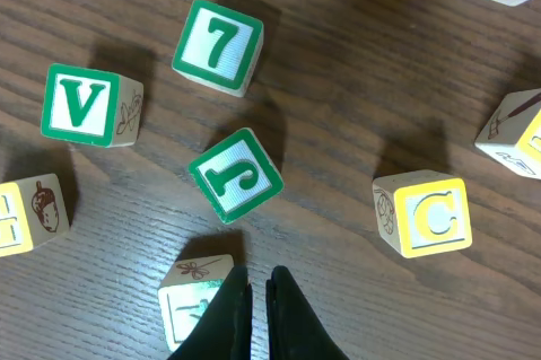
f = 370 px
**Question:** width check, the green-lettered block at column 235, row 173 vs 6cm: is it wider
**Answer:** no

**Question:** What is the direct line distance between the green-lettered block at column 235, row 173 and the green-lettered cube at column 94, row 98? A rough figure will do. Tell me briefly.
**Answer:** roughly 6cm

